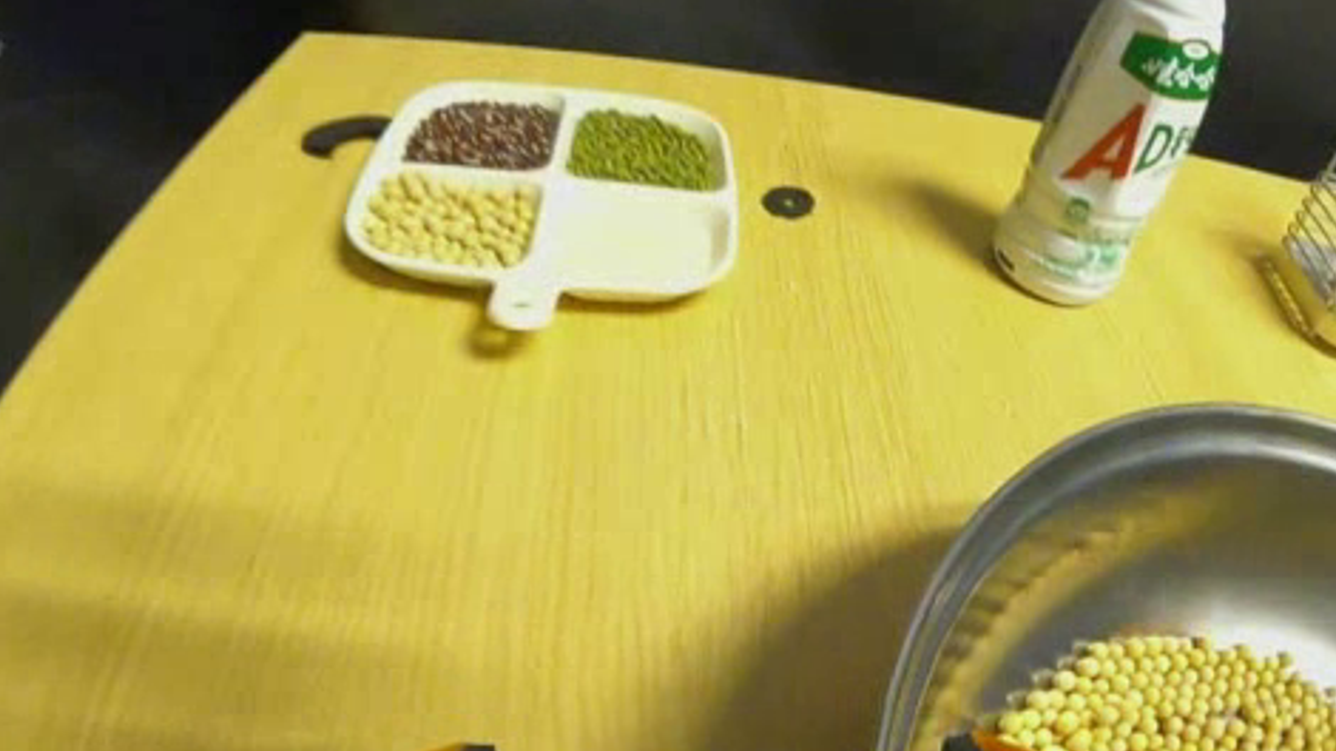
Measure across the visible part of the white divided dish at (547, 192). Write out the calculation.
Physical size ~ 15.8 cm
Opposite edges: (355, 193), (737, 228)
Size in the image = sqrt((737 - 355)**2 + (228 - 193)**2) = 384 px
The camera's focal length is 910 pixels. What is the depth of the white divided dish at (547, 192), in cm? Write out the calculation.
Distance = focal length * physical size / size in the image = 910 * 15.8 / 384 = 37.4 cm
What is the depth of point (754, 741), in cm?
21.1
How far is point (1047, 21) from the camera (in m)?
0.601
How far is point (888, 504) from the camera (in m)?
0.286
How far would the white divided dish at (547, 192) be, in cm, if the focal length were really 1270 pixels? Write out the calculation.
Distance = focal length * physical size / size in the image = 1270 * 15.8 / 384 = 52.3 cm
